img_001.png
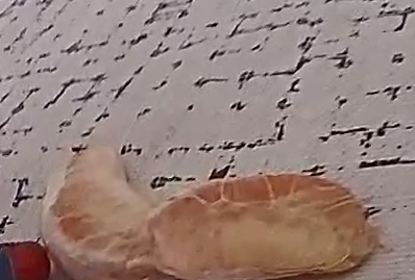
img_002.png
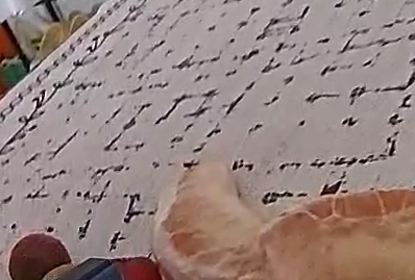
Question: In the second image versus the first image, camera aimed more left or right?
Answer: left

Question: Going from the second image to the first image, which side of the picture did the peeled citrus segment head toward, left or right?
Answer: left

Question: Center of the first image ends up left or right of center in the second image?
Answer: right

